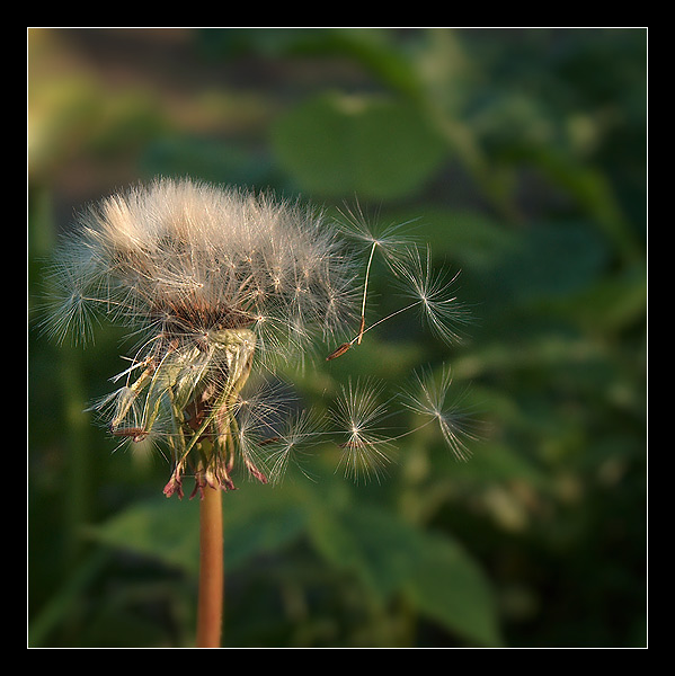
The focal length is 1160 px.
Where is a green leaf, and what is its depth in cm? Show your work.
Location: (183, 527)
Opposite edges: (90, 534), (304, 521)
Size in pixels = sqrt((304 - 90)^2 + (534 - 521)^2) = 214 px
Physical size: about 3.7 cm
Distance from the camera = focal length * physical size / size in pixels = 1160 * 3.7 / 214 = 20.1 cm
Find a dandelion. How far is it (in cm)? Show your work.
Location: (234, 330)
Opposite edges: (89, 208), (387, 462)
Size in pixels = sqrt((387 - 89)^2 + (462 - 208)^2) = 392 px
Physical size: about 4.5 cm
Distance from the camera = focal length * physical size / size in pixels = 1160 * 4.5 / 392 = 13.3 cm
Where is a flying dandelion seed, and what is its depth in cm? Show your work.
Location: (362, 429)
Opposite edges: (357, 381), (366, 478)
Size in pixels = sqrt((366 - 357)^2 + (478 - 381)^2) = 97 px
Physical size: about 1.1 cm
Distance from the camera = focal length * physical size / size in pixels = 1160 * 1.1 / 97 = 13.2 cm
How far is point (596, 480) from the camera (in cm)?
28.1
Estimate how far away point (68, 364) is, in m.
0.217
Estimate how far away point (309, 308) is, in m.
0.135
